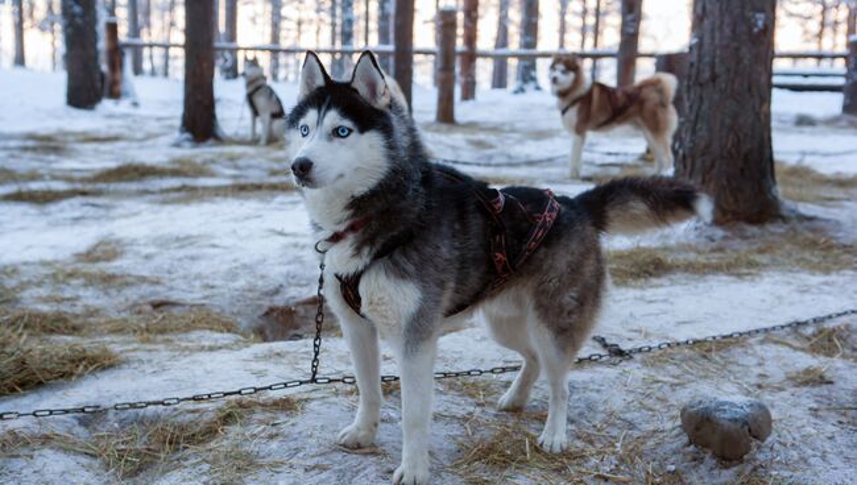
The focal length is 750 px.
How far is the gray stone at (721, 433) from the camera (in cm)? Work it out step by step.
Opposite edges: (681, 427), (772, 427)
Physical size: about 36.6 cm
Apparent size = 772 - 681 = 91 px
Depth = focal length * physical size / apparent size = 750 * 36.6 / 91 = 301.6 cm
